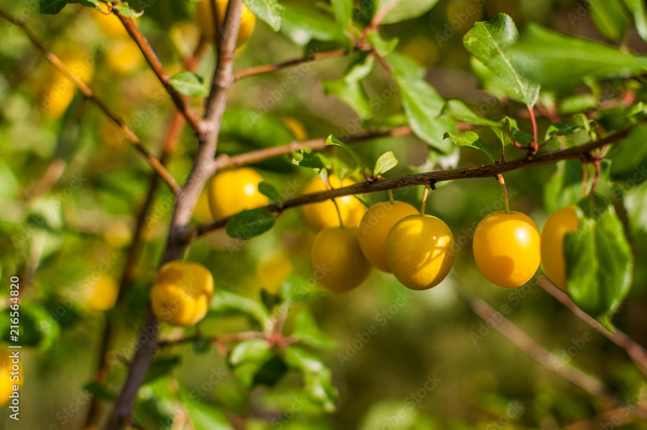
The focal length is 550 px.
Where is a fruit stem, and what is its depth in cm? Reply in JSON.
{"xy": [504, 192], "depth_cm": 18.7}
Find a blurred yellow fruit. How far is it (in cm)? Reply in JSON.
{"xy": [557, 243], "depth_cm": 20.1}
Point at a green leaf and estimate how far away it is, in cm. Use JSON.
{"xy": [599, 264], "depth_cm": 18.7}
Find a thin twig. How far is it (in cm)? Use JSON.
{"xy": [424, 178], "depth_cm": 18.5}
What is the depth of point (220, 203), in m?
0.277
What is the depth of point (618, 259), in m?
0.186
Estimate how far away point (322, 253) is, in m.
0.227
